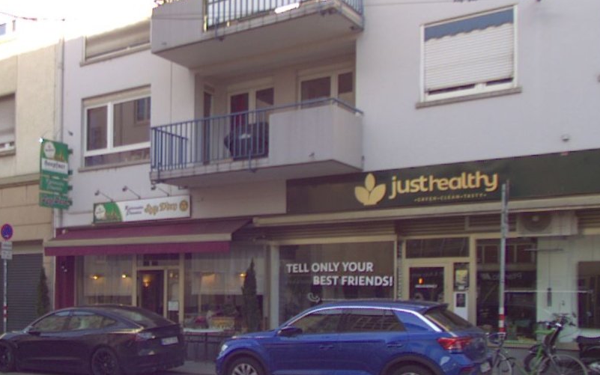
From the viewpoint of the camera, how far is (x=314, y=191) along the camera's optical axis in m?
16.1

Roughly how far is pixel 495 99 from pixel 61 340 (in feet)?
29.9

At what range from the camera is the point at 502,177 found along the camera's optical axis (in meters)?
14.6

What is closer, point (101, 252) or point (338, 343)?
point (338, 343)

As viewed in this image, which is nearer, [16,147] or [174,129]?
[174,129]

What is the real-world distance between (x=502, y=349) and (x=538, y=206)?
10.0 ft

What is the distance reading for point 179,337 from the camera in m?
14.0

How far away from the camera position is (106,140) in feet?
62.3

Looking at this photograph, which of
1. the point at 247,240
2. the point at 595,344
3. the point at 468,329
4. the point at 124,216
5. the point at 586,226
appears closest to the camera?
the point at 468,329

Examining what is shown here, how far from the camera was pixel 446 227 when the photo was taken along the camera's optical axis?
52.6ft

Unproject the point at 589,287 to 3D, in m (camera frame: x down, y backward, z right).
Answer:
(1.89, -15.47, 5.27)

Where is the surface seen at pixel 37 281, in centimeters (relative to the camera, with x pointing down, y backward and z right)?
(251, -2005, -734)

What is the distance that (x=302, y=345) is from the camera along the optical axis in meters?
11.3

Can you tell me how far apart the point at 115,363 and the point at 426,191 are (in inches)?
261

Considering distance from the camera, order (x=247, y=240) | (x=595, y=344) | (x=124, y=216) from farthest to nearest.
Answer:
1. (x=124, y=216)
2. (x=247, y=240)
3. (x=595, y=344)

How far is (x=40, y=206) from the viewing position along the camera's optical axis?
59.9 ft

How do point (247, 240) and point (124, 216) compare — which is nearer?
point (247, 240)

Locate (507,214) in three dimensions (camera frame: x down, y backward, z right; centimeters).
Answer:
(56, -1562, 384)

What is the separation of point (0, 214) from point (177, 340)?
938cm

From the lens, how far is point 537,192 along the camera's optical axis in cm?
1436

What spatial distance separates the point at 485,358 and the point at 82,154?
12.2 metres

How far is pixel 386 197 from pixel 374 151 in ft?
3.03

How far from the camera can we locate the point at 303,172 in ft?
52.5
